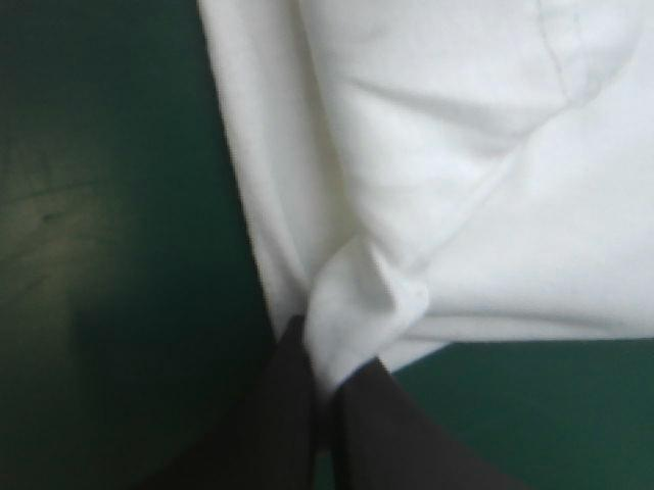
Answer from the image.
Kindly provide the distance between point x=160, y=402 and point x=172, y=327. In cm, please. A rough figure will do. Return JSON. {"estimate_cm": 2}
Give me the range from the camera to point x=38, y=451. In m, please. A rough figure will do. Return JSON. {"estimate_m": 0.12}
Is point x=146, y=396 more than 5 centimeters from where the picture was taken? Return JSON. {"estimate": true}
